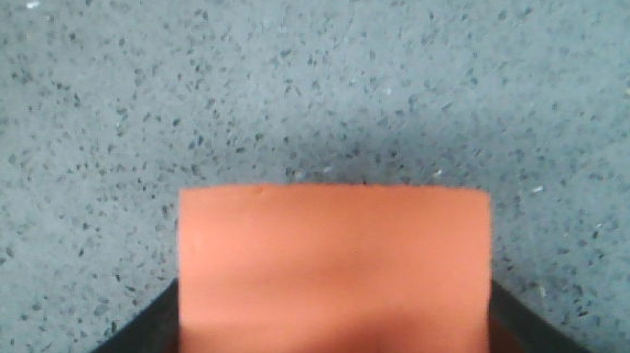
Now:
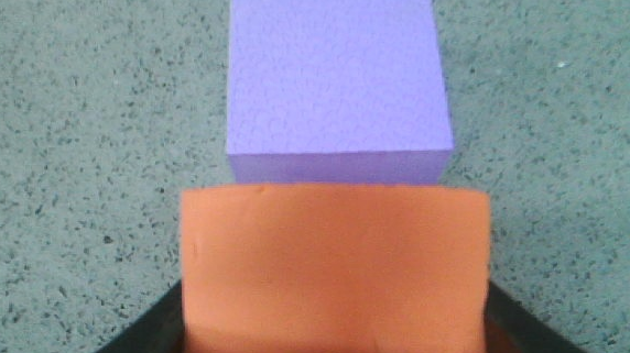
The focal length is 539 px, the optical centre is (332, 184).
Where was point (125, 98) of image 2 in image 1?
out of view
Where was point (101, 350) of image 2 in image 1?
on the gripper
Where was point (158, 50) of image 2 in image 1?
out of view
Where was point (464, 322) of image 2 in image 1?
moved
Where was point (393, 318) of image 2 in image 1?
moved
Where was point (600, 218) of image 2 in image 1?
[11, 206]
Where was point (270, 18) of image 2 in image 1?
out of view
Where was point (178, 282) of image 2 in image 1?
on the gripper
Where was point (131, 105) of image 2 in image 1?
out of view
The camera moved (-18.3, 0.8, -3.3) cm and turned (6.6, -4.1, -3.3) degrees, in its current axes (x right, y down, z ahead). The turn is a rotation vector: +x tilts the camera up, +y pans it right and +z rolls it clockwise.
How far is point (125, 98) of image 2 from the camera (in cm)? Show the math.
In image 1: out of view, so can't triangulate
Depth by eye ≈ 21.4 cm
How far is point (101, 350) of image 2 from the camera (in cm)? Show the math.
In image 1: it moves with the camera, so can't triangulate
Depth by eye ≈ 8.4 cm
